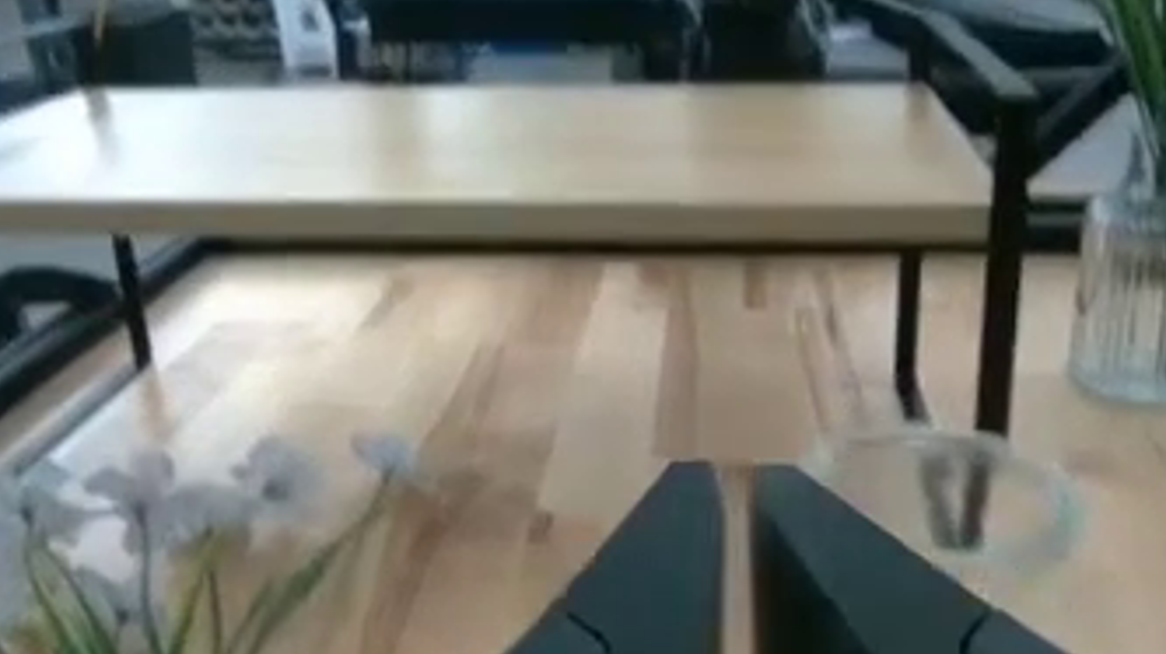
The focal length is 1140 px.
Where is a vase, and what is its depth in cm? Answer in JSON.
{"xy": [1157, 218], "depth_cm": 52.1}
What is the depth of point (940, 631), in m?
0.071
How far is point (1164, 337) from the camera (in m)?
0.529
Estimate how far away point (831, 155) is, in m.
0.522
